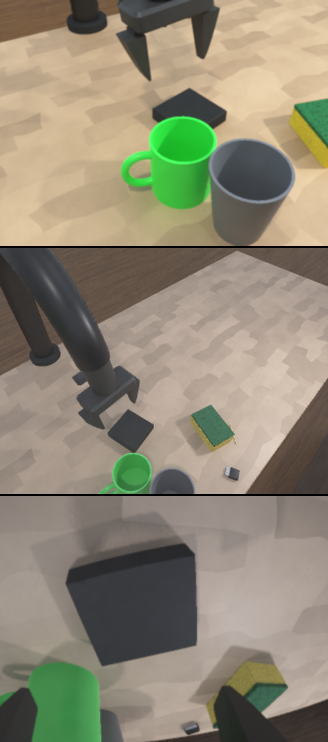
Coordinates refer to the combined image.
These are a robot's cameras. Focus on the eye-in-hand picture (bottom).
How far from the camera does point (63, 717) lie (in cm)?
15.5

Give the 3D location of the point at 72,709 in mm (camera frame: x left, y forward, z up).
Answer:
(73, 165, -73)

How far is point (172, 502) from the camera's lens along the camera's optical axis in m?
0.14

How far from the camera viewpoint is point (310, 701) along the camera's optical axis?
1.408ft

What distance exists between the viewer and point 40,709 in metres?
0.15

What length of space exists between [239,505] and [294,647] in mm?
204

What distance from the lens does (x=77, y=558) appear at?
143mm

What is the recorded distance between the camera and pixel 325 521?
162mm

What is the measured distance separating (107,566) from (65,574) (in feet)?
0.11

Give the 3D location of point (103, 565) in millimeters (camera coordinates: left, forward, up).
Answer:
(38, 141, 35)

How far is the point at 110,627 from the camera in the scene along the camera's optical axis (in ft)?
0.52

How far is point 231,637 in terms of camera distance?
227mm

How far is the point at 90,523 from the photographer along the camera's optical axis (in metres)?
0.13

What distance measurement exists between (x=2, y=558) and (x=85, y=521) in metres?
0.06

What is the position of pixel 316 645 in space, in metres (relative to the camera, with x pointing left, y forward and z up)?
(-0.220, 0.281, -0.031)
